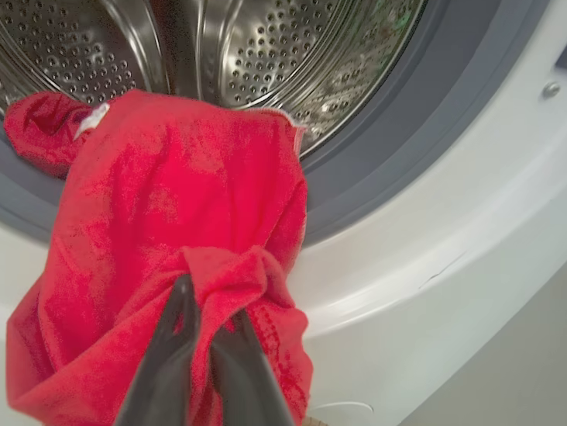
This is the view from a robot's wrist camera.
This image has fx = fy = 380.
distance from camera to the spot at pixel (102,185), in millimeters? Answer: That's 179 millimeters.
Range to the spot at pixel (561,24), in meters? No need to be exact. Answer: 0.22 meters.
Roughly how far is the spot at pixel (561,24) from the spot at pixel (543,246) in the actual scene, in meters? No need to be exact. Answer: The distance is about 0.13 meters.
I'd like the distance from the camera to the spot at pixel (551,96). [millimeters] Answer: The spot at pixel (551,96) sits about 242 millimeters away.
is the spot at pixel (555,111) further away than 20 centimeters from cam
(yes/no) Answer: yes
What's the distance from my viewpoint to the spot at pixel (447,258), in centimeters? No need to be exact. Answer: 28 centimeters, roughly.
